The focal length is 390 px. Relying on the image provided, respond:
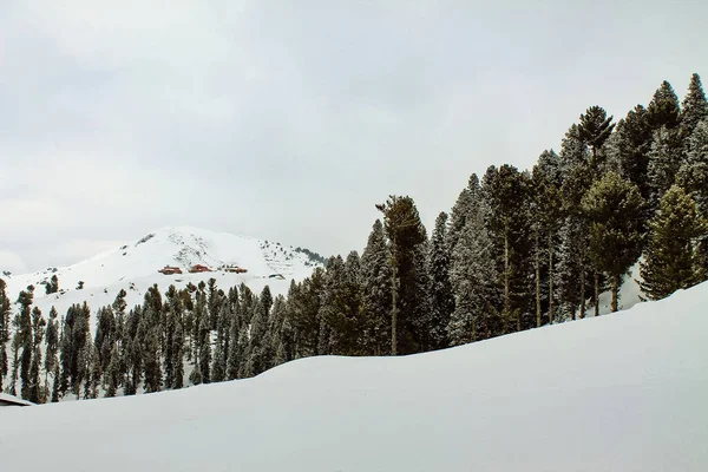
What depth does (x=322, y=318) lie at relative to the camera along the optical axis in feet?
167

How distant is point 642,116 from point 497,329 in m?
38.8

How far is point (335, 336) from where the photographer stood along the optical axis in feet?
142

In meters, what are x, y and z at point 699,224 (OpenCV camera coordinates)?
(24.63, -0.80, 28.17)

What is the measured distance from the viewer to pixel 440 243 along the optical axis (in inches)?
1966

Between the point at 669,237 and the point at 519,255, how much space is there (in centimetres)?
1225

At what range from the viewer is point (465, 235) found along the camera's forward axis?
4522cm

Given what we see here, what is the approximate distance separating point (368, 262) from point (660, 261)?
2435cm

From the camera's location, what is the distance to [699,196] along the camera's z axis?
38312mm

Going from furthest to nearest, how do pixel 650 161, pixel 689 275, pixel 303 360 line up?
pixel 650 161 > pixel 689 275 > pixel 303 360

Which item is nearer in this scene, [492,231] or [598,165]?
[492,231]

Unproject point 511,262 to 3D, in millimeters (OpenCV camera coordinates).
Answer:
(15465, 2606, 38750)

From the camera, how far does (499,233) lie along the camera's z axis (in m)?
35.9

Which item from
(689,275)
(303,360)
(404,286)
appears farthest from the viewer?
(404,286)

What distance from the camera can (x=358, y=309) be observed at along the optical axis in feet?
123

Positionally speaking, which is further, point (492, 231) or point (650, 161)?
point (650, 161)

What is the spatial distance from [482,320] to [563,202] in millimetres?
13538

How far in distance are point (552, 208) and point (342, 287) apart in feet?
67.8

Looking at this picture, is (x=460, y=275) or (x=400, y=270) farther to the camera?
(x=460, y=275)

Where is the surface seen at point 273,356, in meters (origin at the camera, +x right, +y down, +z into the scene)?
(-15.68, 23.46, 76.56)

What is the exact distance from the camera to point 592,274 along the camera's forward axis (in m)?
42.6

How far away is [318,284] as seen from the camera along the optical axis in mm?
58844

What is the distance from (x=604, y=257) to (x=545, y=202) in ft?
24.3
